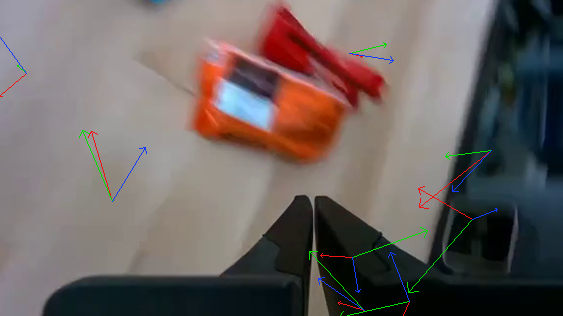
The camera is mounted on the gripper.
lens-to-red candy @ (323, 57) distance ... 17.7cm
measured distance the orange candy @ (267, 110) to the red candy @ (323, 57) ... 4.7cm
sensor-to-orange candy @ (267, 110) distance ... 16.2cm
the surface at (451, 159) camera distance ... 25.2cm
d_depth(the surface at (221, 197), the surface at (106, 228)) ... 2.4cm
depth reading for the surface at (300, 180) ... 19.0cm
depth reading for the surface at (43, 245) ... 13.3cm
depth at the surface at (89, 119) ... 14.3cm
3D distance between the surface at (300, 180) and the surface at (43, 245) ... 12.6cm
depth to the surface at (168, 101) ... 15.8cm
